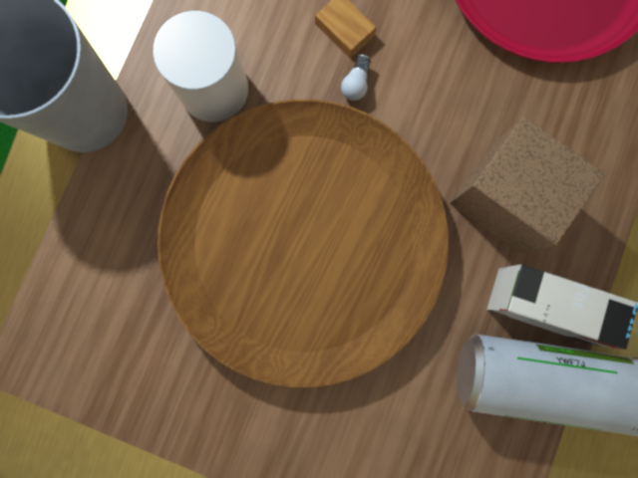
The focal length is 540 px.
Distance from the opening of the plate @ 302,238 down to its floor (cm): 1.9
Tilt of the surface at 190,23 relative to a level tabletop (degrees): 0
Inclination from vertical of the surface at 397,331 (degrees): 50
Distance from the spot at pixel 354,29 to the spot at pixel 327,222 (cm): 15.3
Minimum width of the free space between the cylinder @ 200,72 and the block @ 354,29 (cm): 7.0
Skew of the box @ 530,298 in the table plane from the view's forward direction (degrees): 71
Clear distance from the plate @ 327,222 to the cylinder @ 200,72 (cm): 0.9
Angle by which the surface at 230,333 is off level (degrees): 35
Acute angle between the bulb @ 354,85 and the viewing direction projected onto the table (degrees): 20
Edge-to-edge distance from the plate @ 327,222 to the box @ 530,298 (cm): 4.2
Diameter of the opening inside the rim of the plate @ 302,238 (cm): 21.0
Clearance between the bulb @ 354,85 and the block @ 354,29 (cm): 0.6
